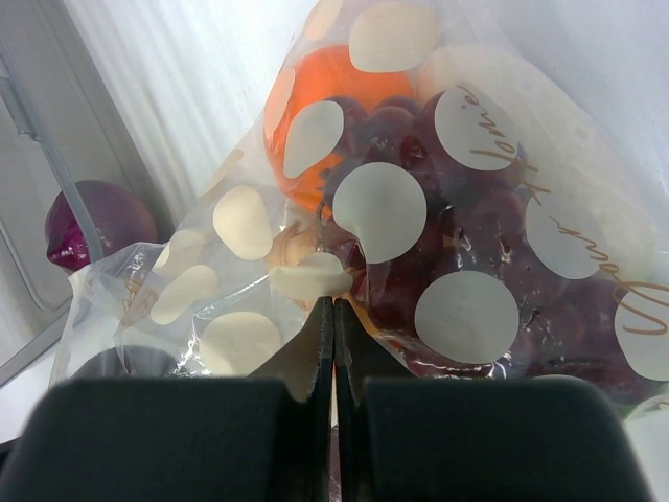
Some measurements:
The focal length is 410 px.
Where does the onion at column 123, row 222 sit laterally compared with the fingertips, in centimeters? Roughly 13.9 centimeters to the left for the onion at column 123, row 222.
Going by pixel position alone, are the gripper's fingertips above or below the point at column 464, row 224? The gripper's fingertips appear below the point at column 464, row 224 in the frame.
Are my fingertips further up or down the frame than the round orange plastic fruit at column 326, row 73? The fingertips are further down in the frame.
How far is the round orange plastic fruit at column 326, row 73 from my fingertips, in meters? Close to 0.082 meters.
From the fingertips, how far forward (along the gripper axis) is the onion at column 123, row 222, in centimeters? 10.8 centimeters ahead.
